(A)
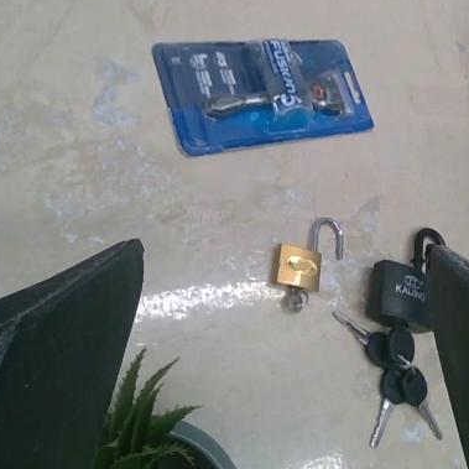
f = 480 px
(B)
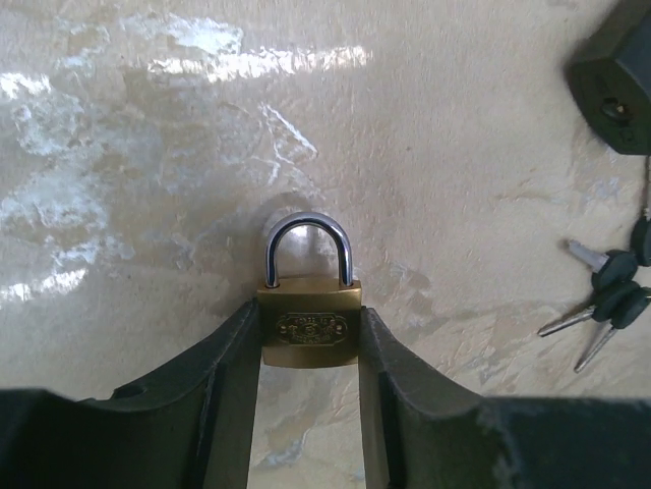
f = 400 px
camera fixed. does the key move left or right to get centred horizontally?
left
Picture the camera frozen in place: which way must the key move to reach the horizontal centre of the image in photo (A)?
left
